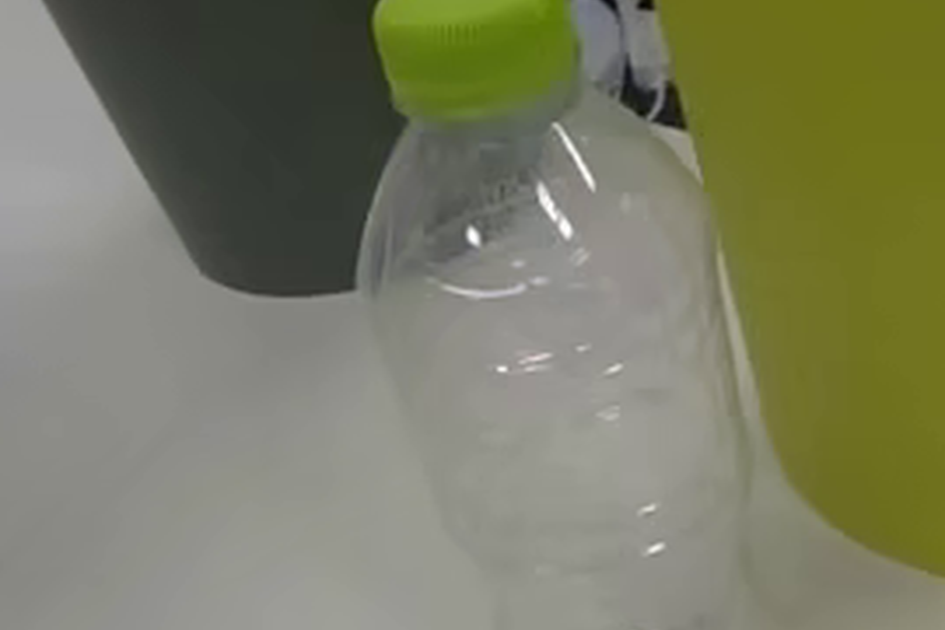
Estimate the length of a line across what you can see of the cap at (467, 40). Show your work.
Real size ≈ 3.1 cm
Opposite edges: (382, 62), (572, 14)
Size in the image = √((572 - 382)² + (62 - 14)²) = 196 px
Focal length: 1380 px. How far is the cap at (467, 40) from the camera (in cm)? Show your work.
Depth = focal length · real size / size in the image = 1380 · 3.1 / 196 = 21.8 cm
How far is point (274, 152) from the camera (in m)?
0.481
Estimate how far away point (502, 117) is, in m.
0.217
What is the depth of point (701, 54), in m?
0.304
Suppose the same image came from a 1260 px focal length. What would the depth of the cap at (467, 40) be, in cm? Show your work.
Depth = focal length · real size / size in the image = 1260 · 3.1 / 196 = 19.9 cm
